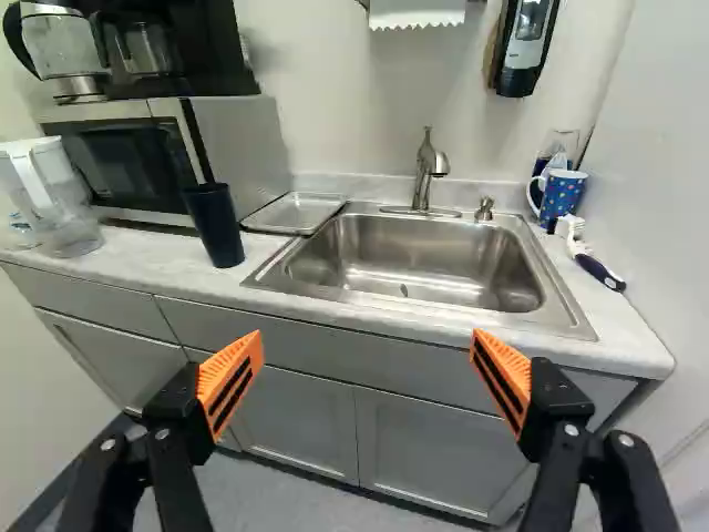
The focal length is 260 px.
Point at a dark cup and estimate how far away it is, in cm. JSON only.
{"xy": [207, 202], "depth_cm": 50.0}
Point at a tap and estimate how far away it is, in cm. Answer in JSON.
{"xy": [432, 161], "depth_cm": 60.3}
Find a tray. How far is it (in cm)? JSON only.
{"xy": [299, 213], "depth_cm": 85.9}
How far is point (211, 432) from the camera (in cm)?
12.1
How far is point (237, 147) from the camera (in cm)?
69.1
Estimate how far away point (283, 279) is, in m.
0.548
